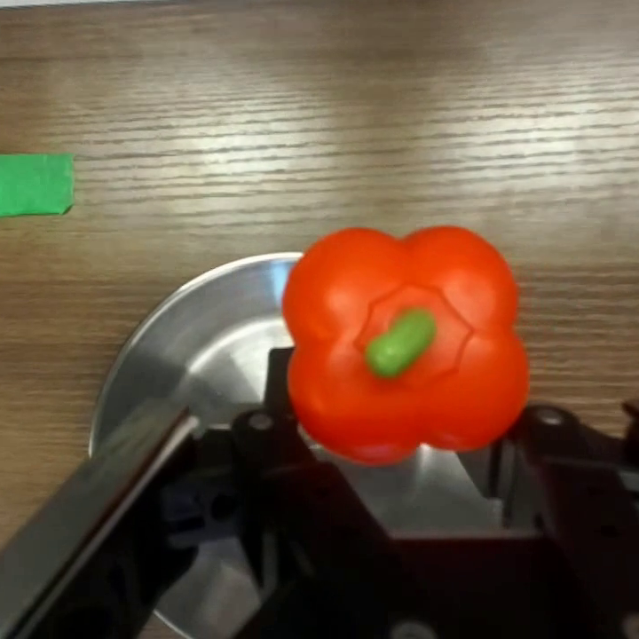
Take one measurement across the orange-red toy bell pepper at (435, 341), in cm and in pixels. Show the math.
Actual size ≈ 4.1 cm
Opposite edges: (294, 352), (516, 335)
Size in pixels = sqrt((516 - 294)^2 + (352 - 335)^2) = 223 px
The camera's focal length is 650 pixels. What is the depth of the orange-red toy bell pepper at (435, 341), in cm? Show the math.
Depth = focal length * actual size / size in pixels = 650 * 4.1 / 223 = 12.0 cm
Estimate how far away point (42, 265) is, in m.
0.245
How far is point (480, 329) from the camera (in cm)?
11.5
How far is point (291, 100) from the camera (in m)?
0.243
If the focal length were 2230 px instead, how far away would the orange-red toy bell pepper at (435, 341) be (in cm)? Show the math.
Depth = focal length * actual size / size in pixels = 2230 * 4.1 / 223 = 41.0 cm
